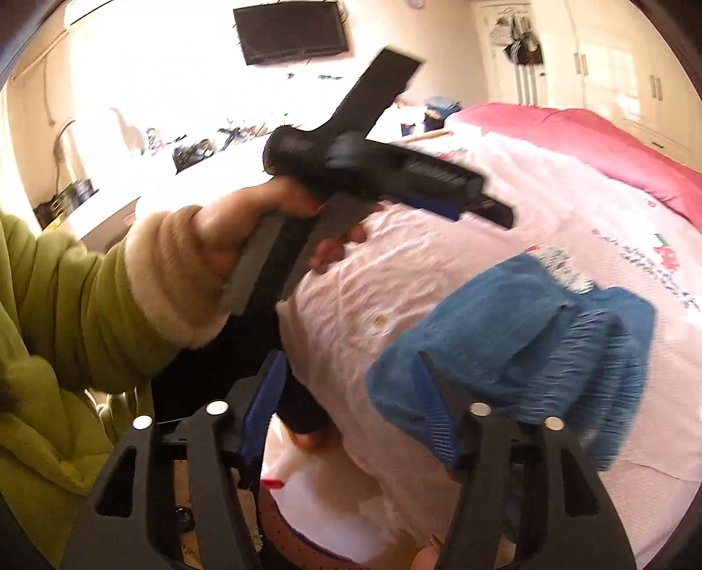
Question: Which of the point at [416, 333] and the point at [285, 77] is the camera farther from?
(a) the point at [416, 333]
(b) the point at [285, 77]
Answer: (b)

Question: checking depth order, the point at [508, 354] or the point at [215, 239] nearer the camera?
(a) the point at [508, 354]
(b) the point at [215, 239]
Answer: (a)

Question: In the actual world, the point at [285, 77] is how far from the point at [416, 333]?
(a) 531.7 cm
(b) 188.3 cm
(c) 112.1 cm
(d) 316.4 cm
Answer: (b)

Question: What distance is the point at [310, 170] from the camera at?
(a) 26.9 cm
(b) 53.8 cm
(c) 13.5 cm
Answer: (c)

